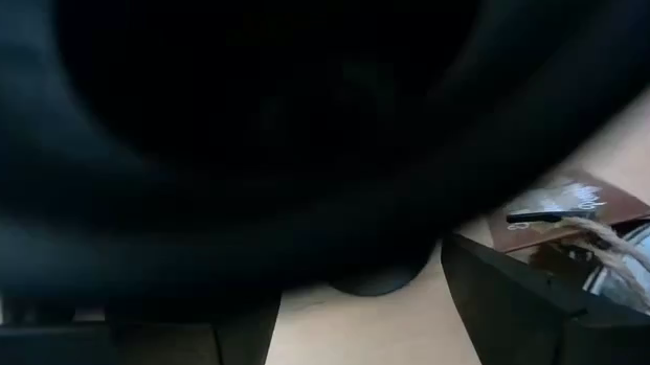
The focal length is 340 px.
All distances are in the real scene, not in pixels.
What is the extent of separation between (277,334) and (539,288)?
0.130m

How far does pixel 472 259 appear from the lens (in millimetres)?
86

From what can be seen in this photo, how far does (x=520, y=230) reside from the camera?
14.0 centimetres

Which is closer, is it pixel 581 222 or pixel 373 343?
pixel 581 222

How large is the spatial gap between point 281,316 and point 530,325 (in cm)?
12.5

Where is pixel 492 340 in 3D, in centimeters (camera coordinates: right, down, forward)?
(3.9, 3.7, 7.8)

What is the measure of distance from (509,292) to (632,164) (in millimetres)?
144

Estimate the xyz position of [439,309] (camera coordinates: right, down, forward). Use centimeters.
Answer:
(5.4, 6.0, 15.8)

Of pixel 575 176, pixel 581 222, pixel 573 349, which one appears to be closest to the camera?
pixel 573 349

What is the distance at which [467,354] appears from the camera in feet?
0.497

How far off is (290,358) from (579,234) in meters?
0.136

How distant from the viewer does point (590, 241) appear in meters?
0.128

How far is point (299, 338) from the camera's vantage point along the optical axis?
162 mm

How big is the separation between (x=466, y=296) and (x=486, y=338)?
0.038ft

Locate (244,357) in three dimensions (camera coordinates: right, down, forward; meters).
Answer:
(-0.017, 0.037, 0.072)

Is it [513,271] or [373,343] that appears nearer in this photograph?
[513,271]

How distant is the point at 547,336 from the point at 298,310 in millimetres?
125

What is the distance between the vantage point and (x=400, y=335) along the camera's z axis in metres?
0.157

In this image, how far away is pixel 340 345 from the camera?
6.23 inches

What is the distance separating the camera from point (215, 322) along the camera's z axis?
0.060 m

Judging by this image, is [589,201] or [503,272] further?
[589,201]

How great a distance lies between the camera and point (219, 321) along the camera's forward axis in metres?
0.061

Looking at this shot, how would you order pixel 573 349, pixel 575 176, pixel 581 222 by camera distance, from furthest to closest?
1. pixel 575 176
2. pixel 581 222
3. pixel 573 349
